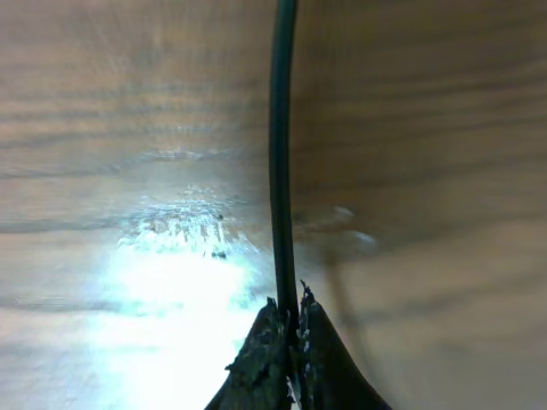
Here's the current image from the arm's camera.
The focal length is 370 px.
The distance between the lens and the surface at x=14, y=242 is 12.4 cm.
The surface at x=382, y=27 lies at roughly 10.2 cm from the camera.
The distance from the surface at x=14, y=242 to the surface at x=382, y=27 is 13.5 cm.
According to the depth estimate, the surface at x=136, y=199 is 11.9 cm from the camera.
